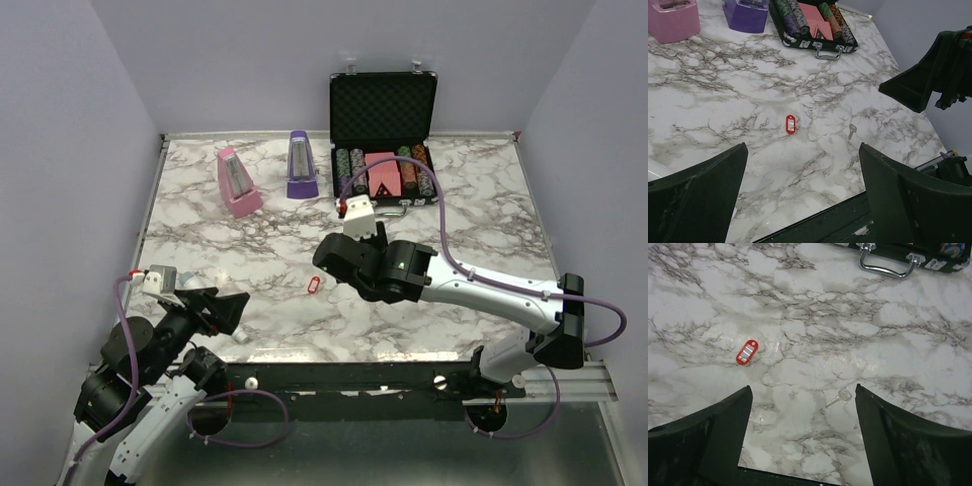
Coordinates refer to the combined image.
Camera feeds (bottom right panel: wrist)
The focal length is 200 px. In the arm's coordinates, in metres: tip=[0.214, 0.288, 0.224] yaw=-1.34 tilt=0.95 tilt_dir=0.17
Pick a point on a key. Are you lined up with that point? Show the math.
Key: at (837, 398)
Going straight down, the gripper lands at: (798, 386)
Error right in the image ~ 0.072 m
Error up in the image ~ -0.023 m
Image right, in the arm's axes = (cos(yaw), sin(yaw)) = (cos(-1.34), sin(-1.34)) = (0.229, -0.973)
Image up, in the arm's axes = (-sin(yaw), cos(yaw)) = (0.973, 0.229)
Move = error right * image right + error up * image up = 0.072 * (0.229, -0.973) + (-0.023) * (0.973, 0.229) = (-0.006, -0.075) m
Target = tip + move = (0.214, 0.288) + (-0.006, -0.075) = (0.208, 0.213) m
Distance to move = sqrt((-0.006)**2 + (-0.075)**2) = 0.075 m
Lined up (within 0.02 m)? 0.075 >= 0.02, so no
